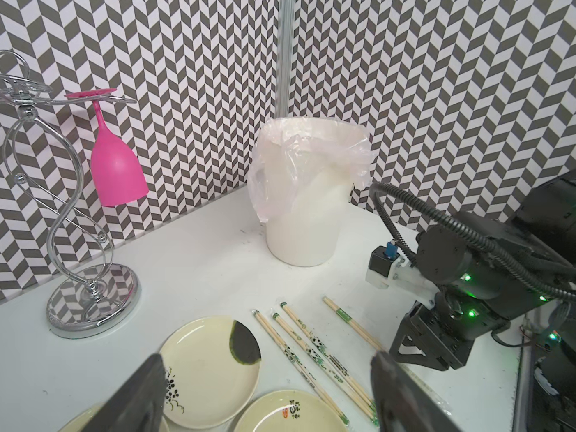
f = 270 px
Prompt: When the tan stick at (309, 333) is moved to the plate at (210, 354), does it go right or left in the photo?
Response: left

Prompt: Determine whether a 0.15 meters forward translation of the gripper leaves the fingertips short of the point level with the tan stick at (309, 333). Return a boolean.
Response: true

Prompt: Would a 0.1 meters advance of the gripper push its fingertips past the spot where they're even with the plate at (210, 354)? Return a boolean.
Response: false

